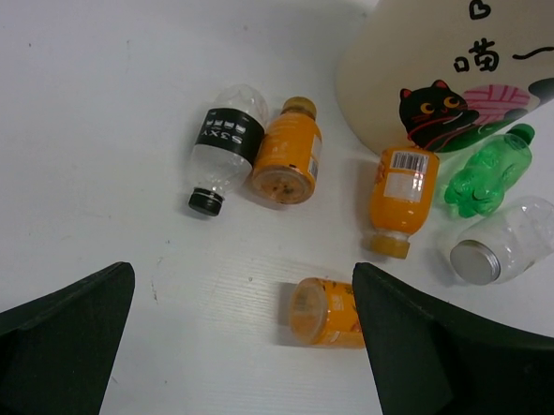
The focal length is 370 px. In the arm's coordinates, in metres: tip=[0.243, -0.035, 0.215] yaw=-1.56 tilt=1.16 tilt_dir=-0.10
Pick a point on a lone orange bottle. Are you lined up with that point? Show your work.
Lone orange bottle: pixel (324, 312)
Spot straight below the gripper: (194, 304)
Error right in the picture ≈ 0.105 m
Error up in the picture ≈ -0.010 m
Picture right, in the arm's axes = (cos(yaw), sin(yaw)) = (cos(-1.56), sin(-1.56)) = (0.011, -1.000)
Picture up, in the arm's axes = (-sin(yaw), cos(yaw)) = (1.000, 0.011)
Move = error right × picture right + error up × picture up = 0.105 × (0.011, -1.000) + (-0.010) × (1.000, 0.011) = (-0.009, -0.105) m
New position = tip + move = (0.243, -0.035) + (-0.009, -0.105) = (0.234, -0.140) m
Length of the move = √((-0.009)² + (-0.105)²) = 0.105 m
Lined up (within 0.02 m)? 0.105 ≥ 0.02, so no
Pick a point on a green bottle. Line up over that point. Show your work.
Green bottle: pixel (488, 172)
Spot straight below the gripper: (194, 304)
Error right in the picture ≈ 0.337 m
Error up in the picture ≈ 0.154 m
Picture right, in the arm's axes = (cos(yaw), sin(yaw)) = (cos(-1.56), sin(-1.56)) = (0.011, -1.000)
Picture up, in the arm's axes = (-sin(yaw), cos(yaw)) = (1.000, 0.011)
Move = error right × picture right + error up × picture up = 0.337 × (0.011, -1.000) + 0.154 × (1.000, 0.011) = (0.158, -0.335) m
New position = tip + move = (0.243, -0.035) + (0.158, -0.335) = (0.401, -0.370) m
Length of the move = √(0.158² + (-0.335)²) = 0.370 m
Lined up before moving (within 0.02 m)? 0.370 ≥ 0.02, so no
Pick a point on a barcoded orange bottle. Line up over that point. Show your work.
Barcoded orange bottle: pixel (403, 192)
Spot straight below the gripper: (194, 304)
Error right in the picture ≈ 0.204 m
Error up in the picture ≈ 0.113 m
Picture right, in the arm's axes = (cos(yaw), sin(yaw)) = (cos(-1.56), sin(-1.56)) = (0.011, -1.000)
Picture up, in the arm's axes = (-sin(yaw), cos(yaw)) = (1.000, 0.011)
Move = error right × picture right + error up × picture up = 0.204 × (0.011, -1.000) + 0.113 × (1.000, 0.011) = (0.115, -0.203) m
New position = tip + move = (0.243, -0.035) + (0.115, -0.203) = (0.358, -0.238) m
Length of the move = √(0.115² + (-0.203)²) = 0.233 m
Lined up before moving (within 0.02 m)? 0.233 ≥ 0.02, so no
